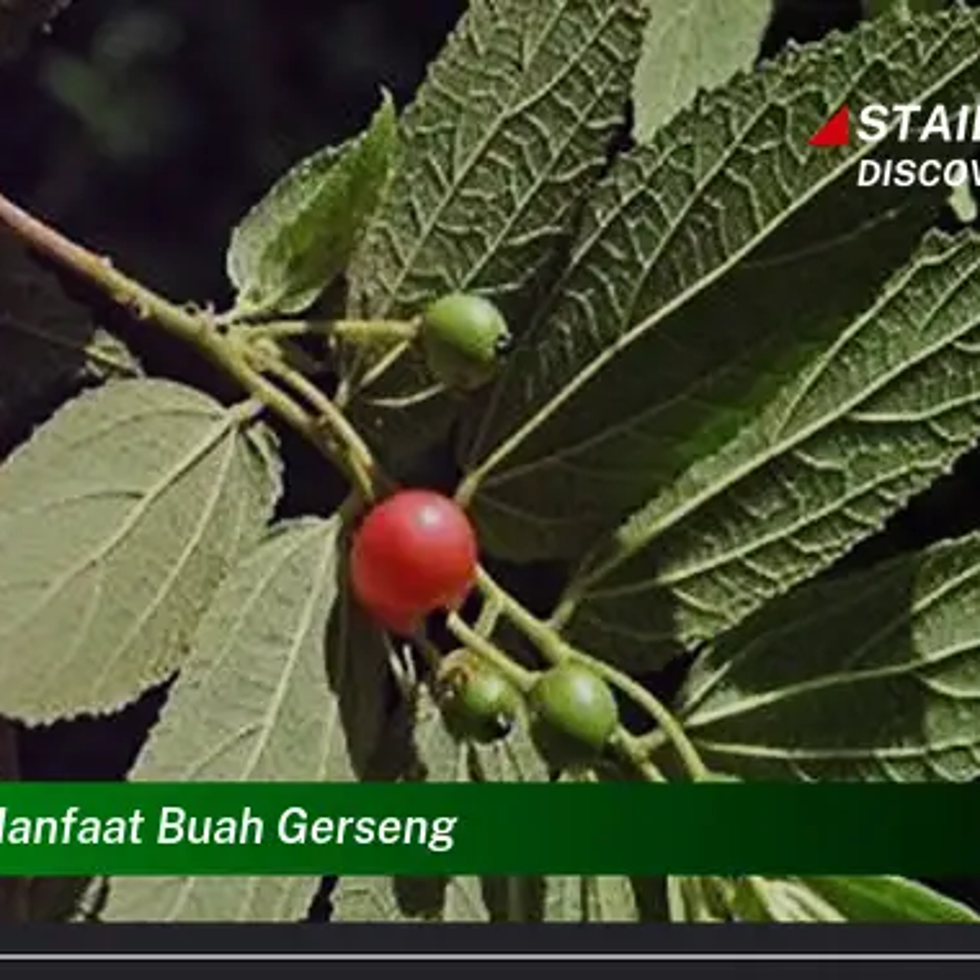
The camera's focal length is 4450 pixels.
Give your best guess for how wide the red berry at (413, 558) is.
Around 1.1 centimetres, I'd say.
What depth would a depth sensor at the camera report for the red berry at (413, 558)?
39.2 centimetres, roughly.
